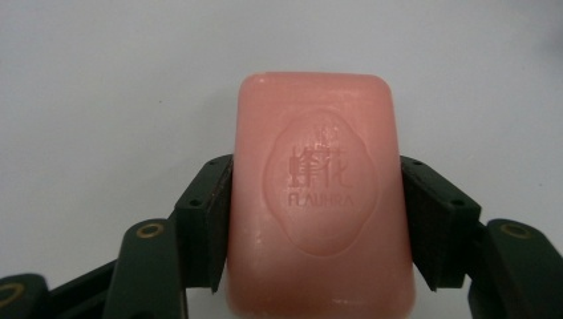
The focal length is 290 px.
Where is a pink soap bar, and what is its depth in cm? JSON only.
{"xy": [319, 262], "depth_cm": 7.3}
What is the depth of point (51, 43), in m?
0.139
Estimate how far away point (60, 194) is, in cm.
11.6
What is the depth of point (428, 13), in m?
0.147
